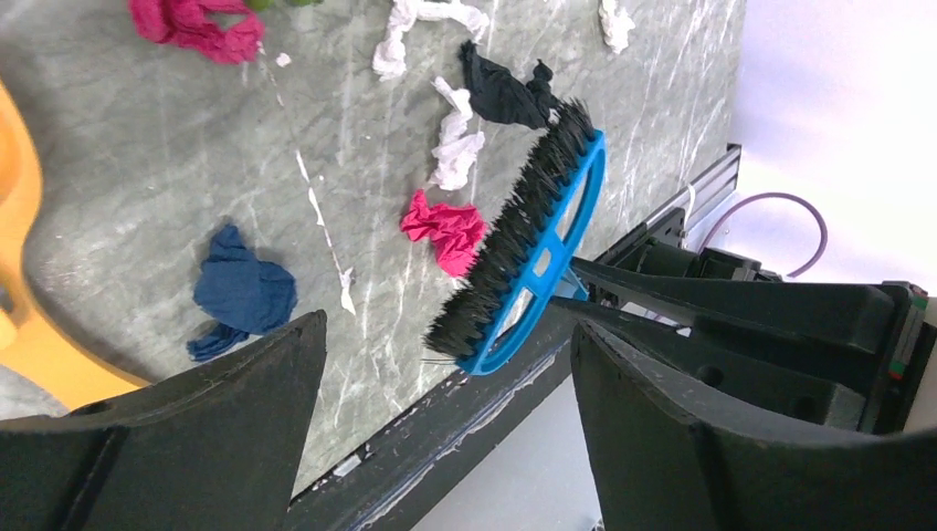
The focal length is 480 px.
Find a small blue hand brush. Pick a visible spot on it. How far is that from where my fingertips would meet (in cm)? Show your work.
Where the fingertips would meet: at (447, 324), depth ≈ 14.9 cm
Small blue hand brush: at (564, 168), depth ≈ 17.4 cm
Ahead = object depth - fingertip depth = 17.4 - 14.9 = 2.5 cm
Right of the fingertips ≈ 4.1 cm
Down from the fingertips ≈ -5.4 cm
Distance = √(ahead² + right² + down²) = √(2.5² + 4.1² + (-5.4)²) = 7.2 cm
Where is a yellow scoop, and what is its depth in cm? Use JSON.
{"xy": [40, 353], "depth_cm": 17.9}
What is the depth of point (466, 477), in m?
0.453
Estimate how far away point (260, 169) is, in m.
0.238
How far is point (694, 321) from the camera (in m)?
0.201
